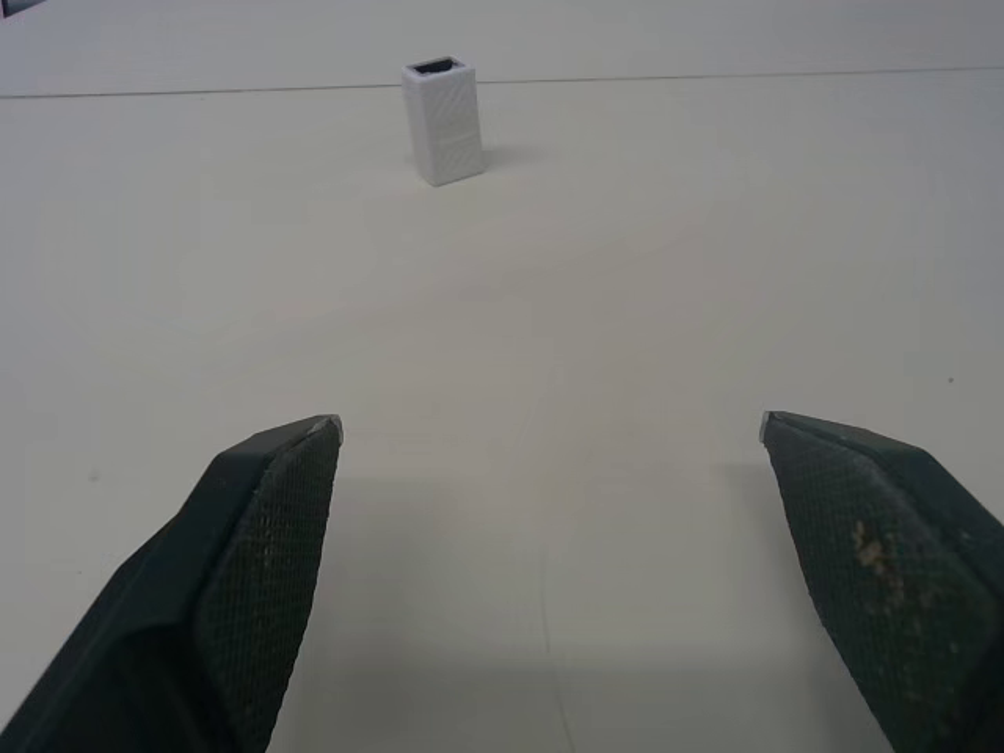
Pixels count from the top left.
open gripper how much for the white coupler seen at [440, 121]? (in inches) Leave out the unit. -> 0.9
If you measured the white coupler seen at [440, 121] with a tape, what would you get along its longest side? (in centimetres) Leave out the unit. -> 3.7
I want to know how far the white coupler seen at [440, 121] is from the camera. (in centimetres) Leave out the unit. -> 19.4
